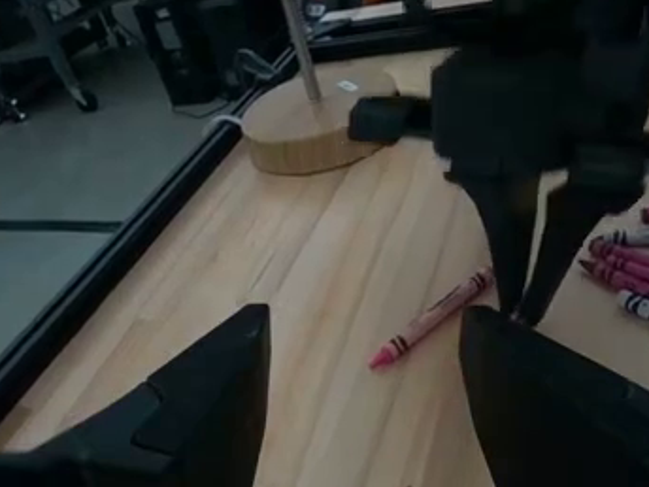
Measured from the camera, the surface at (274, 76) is 0.6 m away.
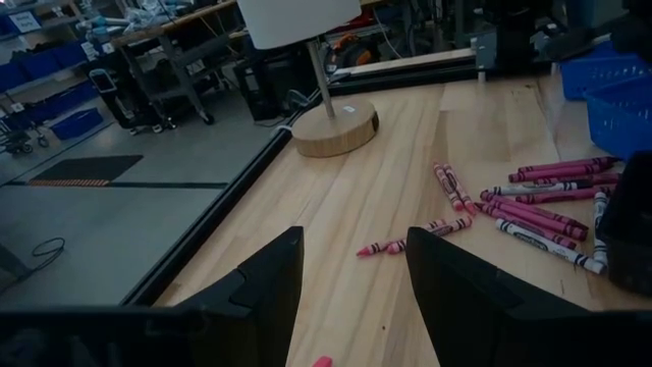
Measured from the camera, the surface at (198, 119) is 3.8 m away.
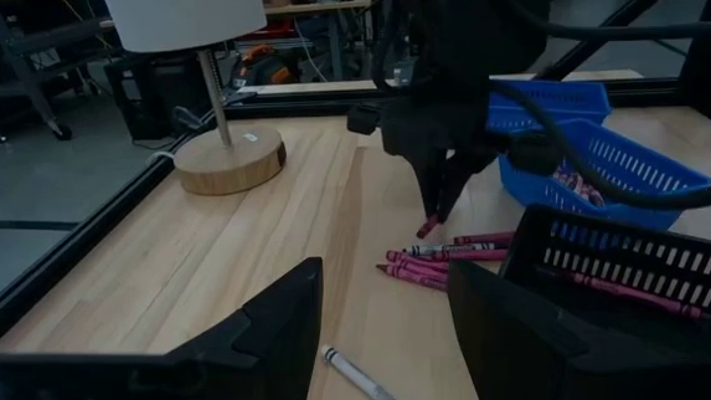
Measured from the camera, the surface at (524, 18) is 0.2 m away.
